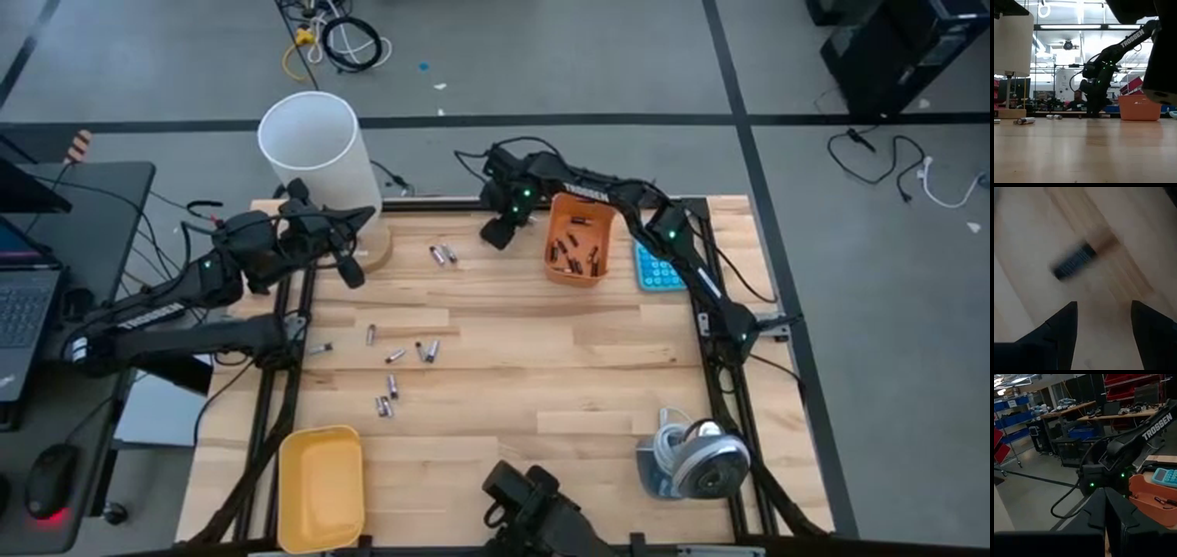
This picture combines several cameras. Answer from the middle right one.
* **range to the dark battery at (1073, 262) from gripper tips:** 0.038 m
